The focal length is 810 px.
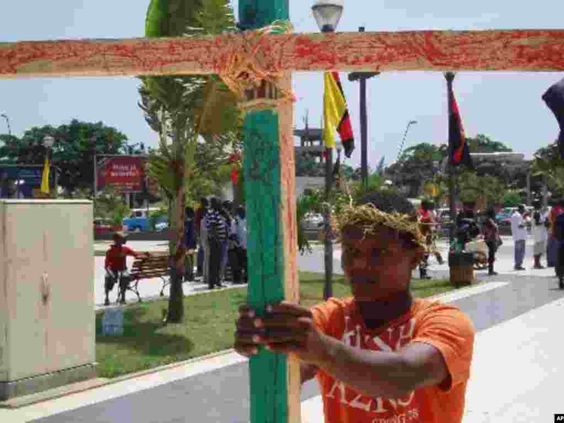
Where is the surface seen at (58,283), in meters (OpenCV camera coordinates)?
(-1.99, 0.64, 7.25)

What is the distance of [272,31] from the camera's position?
1942 mm

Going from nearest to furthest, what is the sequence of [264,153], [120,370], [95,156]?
[264,153] → [120,370] → [95,156]

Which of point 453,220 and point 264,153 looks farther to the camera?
point 453,220

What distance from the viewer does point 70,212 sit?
7426mm

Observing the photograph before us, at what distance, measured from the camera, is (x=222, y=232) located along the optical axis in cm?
1452

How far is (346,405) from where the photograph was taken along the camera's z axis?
219 centimetres

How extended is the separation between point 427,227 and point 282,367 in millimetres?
748

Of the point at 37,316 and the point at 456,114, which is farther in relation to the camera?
the point at 456,114

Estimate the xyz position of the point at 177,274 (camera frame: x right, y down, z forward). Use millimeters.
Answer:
(-1402, 842, 10891)

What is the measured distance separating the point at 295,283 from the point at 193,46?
65 cm

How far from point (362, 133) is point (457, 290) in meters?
6.28

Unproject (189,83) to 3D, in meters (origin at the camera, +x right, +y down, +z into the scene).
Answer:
(-1.21, -1.66, 10.57)

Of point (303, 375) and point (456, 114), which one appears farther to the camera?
point (456, 114)

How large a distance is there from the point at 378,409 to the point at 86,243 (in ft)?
19.2

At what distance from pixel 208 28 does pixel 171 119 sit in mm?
1449

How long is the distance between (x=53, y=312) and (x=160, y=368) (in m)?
1.49

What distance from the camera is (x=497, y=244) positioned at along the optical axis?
60.0 ft

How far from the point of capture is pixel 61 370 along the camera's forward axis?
286 inches

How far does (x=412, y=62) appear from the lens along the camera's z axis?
195 centimetres

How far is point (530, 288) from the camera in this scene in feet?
50.0

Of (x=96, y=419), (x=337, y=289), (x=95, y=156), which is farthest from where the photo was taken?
(x=95, y=156)

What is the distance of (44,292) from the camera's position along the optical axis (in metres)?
7.09
